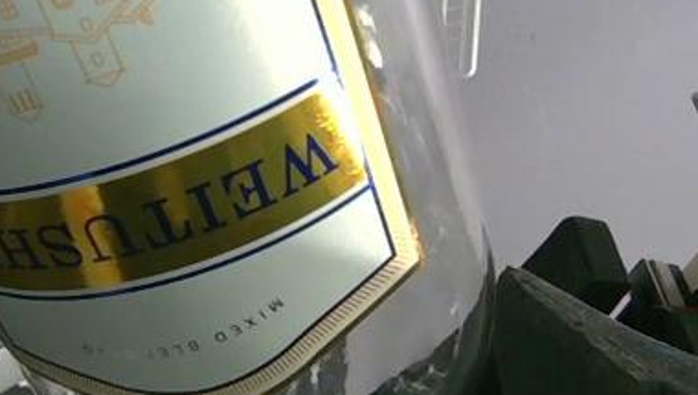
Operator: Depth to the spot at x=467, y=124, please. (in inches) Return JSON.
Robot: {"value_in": 27.6}
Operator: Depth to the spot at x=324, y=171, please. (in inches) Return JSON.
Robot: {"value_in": 3.7}
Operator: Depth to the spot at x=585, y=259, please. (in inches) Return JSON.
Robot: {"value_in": 7.3}
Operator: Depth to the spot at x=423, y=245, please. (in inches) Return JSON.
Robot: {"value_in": 4.5}
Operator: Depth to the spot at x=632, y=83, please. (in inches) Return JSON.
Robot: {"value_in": 25.9}
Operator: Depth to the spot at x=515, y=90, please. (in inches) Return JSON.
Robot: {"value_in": 27.2}
